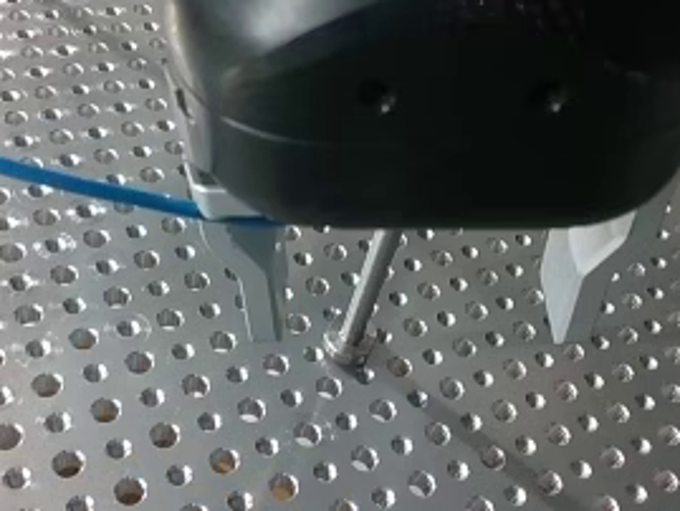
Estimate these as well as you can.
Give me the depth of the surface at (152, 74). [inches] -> 14 inches
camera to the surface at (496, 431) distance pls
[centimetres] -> 26 centimetres
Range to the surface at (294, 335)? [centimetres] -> 27 centimetres
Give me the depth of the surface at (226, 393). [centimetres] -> 25 centimetres
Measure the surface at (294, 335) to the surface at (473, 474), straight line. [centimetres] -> 8 centimetres
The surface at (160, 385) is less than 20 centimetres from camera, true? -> no
